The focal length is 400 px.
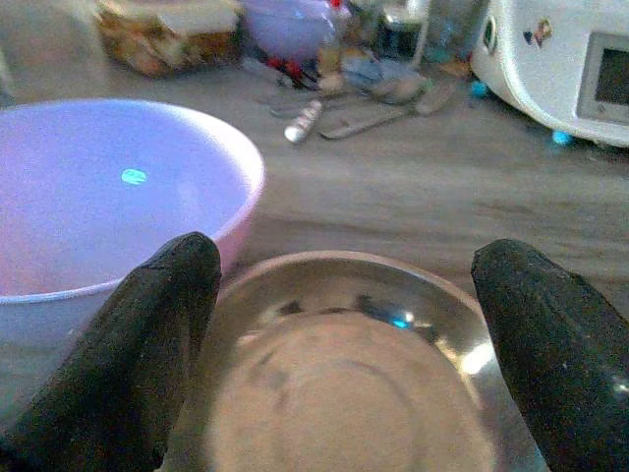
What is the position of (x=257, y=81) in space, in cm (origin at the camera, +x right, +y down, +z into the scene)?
(-6.4, -16.4, 44.3)

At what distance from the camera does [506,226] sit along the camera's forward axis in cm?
27.1

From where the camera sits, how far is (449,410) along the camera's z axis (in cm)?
15.2

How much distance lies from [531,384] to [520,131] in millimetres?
398

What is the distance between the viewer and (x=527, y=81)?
0.382m

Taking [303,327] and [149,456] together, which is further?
[303,327]

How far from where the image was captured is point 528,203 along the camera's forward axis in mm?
300

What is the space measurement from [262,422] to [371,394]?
43mm

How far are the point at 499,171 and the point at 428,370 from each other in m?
0.229

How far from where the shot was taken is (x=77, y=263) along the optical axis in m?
0.194

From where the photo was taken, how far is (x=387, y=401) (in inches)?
6.03

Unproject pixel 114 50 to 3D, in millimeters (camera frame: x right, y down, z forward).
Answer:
(-202, -179, 399)

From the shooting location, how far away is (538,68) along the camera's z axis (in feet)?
1.251

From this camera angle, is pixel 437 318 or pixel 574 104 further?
pixel 574 104

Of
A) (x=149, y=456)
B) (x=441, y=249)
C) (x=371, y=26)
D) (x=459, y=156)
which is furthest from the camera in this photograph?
(x=371, y=26)

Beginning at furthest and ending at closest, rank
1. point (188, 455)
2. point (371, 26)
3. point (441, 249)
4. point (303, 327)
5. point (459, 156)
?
point (371, 26)
point (459, 156)
point (441, 249)
point (303, 327)
point (188, 455)

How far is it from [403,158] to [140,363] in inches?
11.94

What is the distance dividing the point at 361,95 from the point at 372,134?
0.087m

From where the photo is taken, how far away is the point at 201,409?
15.0cm

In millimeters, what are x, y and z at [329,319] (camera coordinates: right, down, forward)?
(7, 40, 178)

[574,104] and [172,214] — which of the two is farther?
[574,104]

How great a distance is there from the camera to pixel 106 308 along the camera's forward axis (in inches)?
2.57

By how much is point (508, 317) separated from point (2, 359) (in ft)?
0.587
